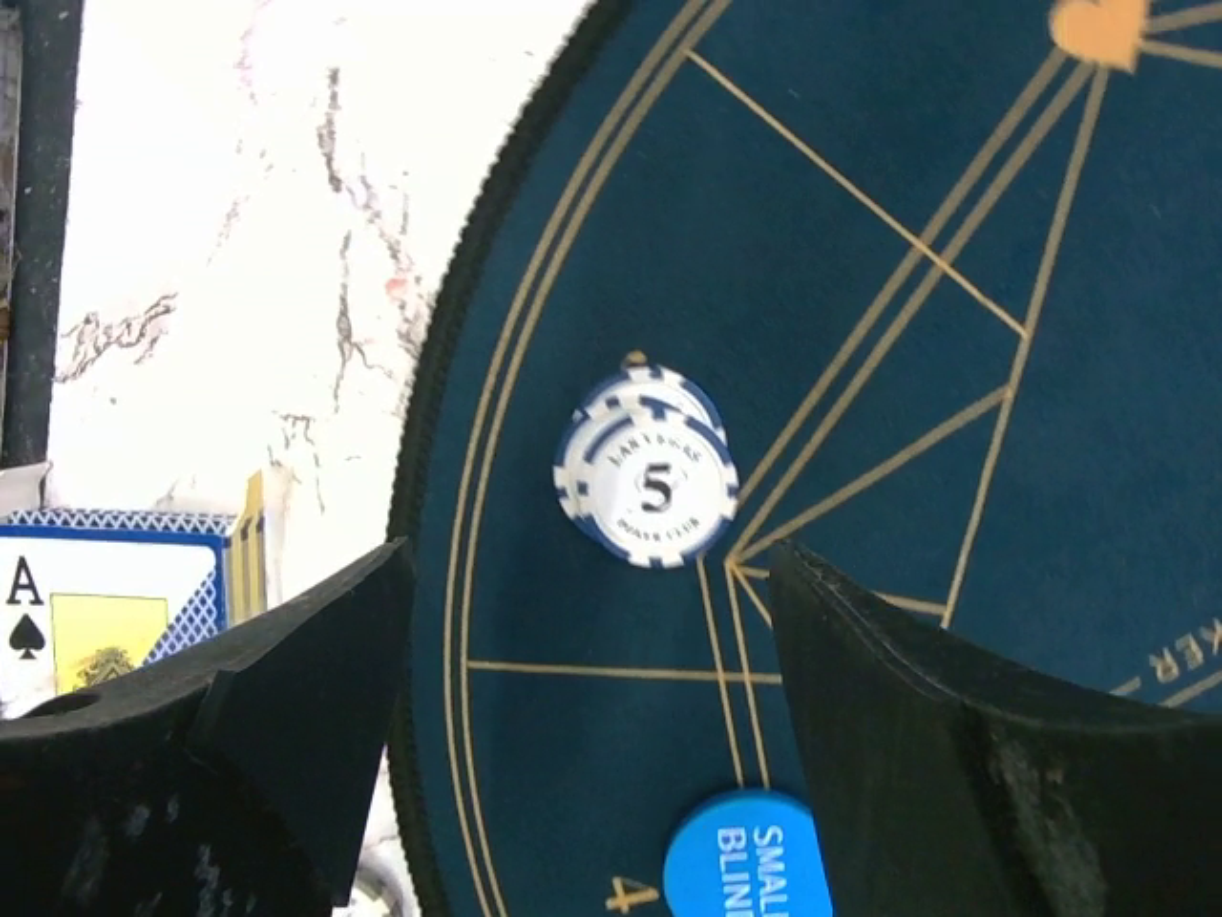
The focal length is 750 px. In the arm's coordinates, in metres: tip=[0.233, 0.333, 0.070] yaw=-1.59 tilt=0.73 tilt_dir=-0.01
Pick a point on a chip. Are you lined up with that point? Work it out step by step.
Chip: pixel (655, 476)
Where the gripper would land if lowered vertically: (597, 517)
Error right in the image: about 0.015 m
Error up in the image: about 0.010 m
Image right, in the arm's axes = (cos(yaw), sin(yaw)) = (cos(-1.59), sin(-1.59)) = (-0.019, -1.000)
Image up, in the arm's axes = (-sin(yaw), cos(yaw)) = (1.000, -0.019)
Move = error right * image right + error up * image up = 0.015 * (-0.019, -1.000) + 0.010 * (1.000, -0.019) = (0.010, -0.015) m
Target = tip + move = (0.233, 0.333) + (0.010, -0.015) = (0.243, 0.318) m
Distance to move = sqrt(0.010^2 + (-0.015)^2) = 0.018 m
Lined up (within 0.02 m)? 0.018 < 0.02, so yes
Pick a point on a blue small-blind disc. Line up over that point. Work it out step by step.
Blue small-blind disc: pixel (745, 858)
Where the gripper would land if lowered vertically: (597, 517)
Error right in the image: about 0.038 m
Error up in the image: about -0.099 m
Image right, in the arm's axes = (cos(yaw), sin(yaw)) = (cos(-1.59), sin(-1.59)) = (-0.019, -1.000)
Image up, in the arm's axes = (-sin(yaw), cos(yaw)) = (1.000, -0.019)
Move = error right * image right + error up * image up = 0.038 * (-0.019, -1.000) + (-0.099) * (1.000, -0.019) = (-0.100, -0.036) m
Target = tip + move = (0.233, 0.333) + (-0.100, -0.036) = (0.133, 0.297) m
Distance to move = sqrt((-0.100)^2 + (-0.036)^2) = 0.106 m
Lined up before moving (within 0.02 m)? 0.106 >= 0.02, so no
